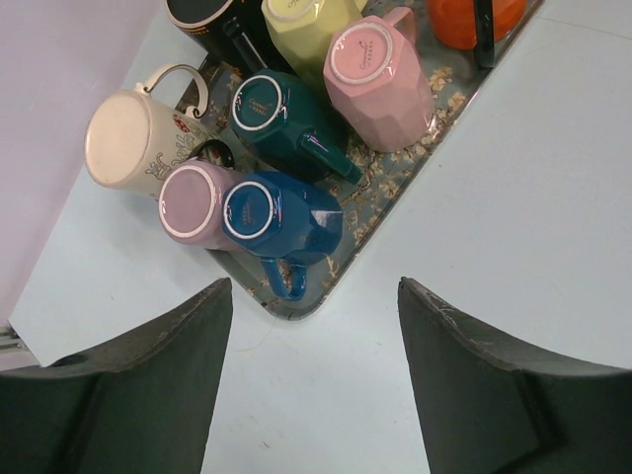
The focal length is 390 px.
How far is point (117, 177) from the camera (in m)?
0.38
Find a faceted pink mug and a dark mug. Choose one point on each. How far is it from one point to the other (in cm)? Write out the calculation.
Faceted pink mug: pixel (376, 83), depth ≈ 28.0 cm
Dark mug: pixel (297, 133), depth ≈ 32.3 cm
Offset in the image plane ≈ 6.5 cm
Depth offset = 32.3 - 28.0 = 4.3 cm
Total distance = √(offset in the image plane² + depth offset²) = √(6.5² + 4.3²) = 7.8 cm
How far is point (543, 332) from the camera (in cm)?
32.0
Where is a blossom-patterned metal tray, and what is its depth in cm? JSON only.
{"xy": [455, 79], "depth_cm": 36.5}
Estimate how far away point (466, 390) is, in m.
0.08
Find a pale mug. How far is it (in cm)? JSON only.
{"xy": [139, 138], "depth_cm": 37.1}
